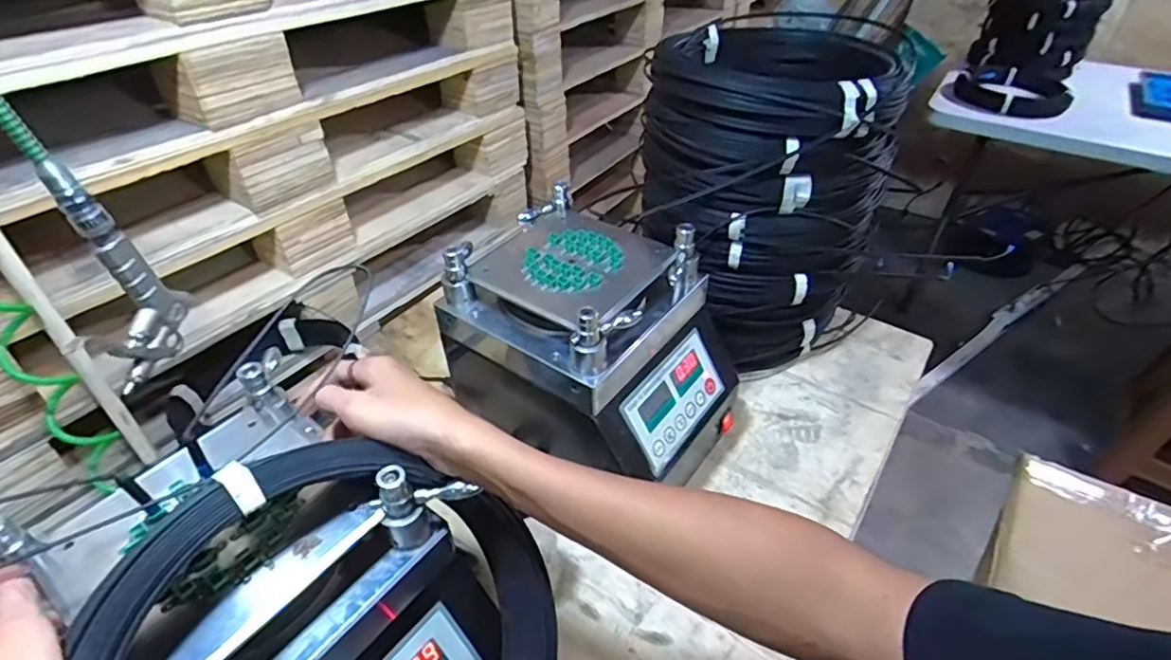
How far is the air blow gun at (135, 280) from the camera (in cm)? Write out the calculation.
Endpoints: (36, 164), (180, 352)
Real size ≈ 18.3 cm
Size in pixels = √((180 − 36)² + (352 − 164)²) = 237 px
Focal length ≈ 590 px
Distance from the camera = focal length × real size / size in pixels = 590 × 18.3 / 237 = 45.6 cm
